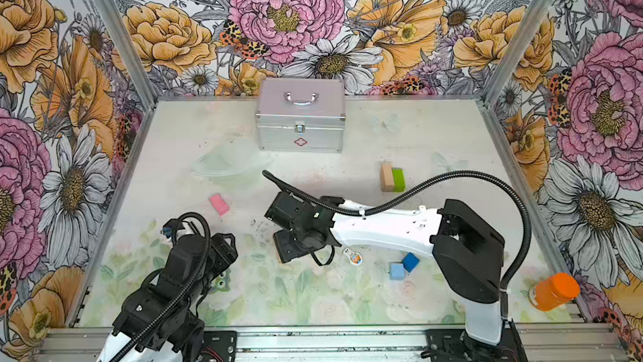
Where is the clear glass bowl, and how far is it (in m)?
(234, 168), 1.067 m
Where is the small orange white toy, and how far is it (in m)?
(355, 258), 0.867 m
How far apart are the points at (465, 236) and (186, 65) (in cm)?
97.3
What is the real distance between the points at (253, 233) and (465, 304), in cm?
52.2
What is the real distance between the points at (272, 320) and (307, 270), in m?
0.13
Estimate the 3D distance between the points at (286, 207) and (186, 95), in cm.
76.9
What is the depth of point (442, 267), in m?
0.48
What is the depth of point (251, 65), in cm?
117.4
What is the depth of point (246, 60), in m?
1.16
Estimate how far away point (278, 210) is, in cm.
67.7
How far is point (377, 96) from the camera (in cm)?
129.3
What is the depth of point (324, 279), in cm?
86.0
